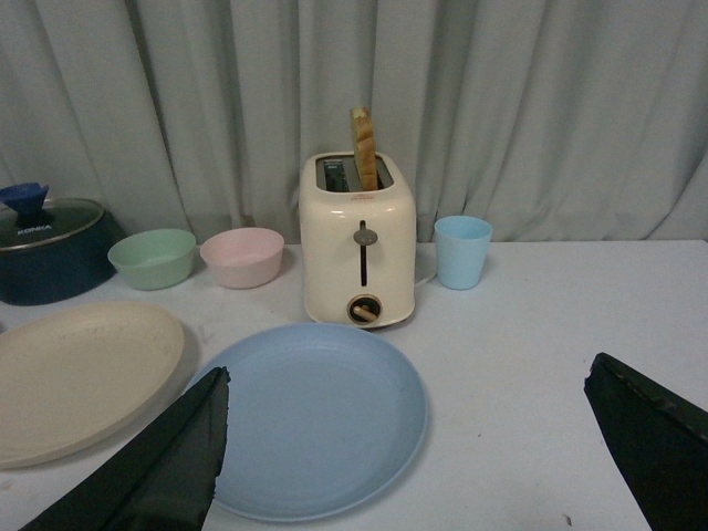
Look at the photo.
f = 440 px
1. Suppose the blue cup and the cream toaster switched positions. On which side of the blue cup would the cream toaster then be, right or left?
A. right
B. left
A
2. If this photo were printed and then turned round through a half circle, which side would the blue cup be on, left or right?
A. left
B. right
A
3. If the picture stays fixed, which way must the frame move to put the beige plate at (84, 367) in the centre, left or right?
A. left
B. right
A
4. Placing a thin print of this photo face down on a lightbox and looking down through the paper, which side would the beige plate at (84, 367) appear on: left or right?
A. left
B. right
B
